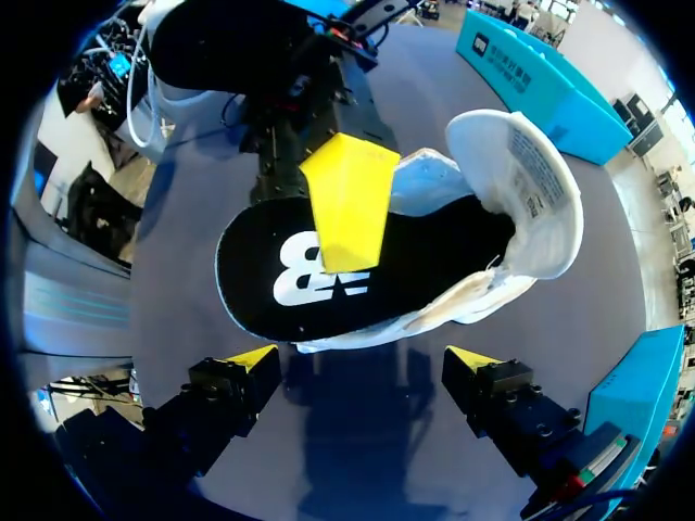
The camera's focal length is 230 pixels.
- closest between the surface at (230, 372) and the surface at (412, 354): the surface at (230, 372)
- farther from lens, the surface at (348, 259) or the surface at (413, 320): the surface at (413, 320)
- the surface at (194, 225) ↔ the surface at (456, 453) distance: 39.2 centimetres
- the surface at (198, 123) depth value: 27.0 centimetres
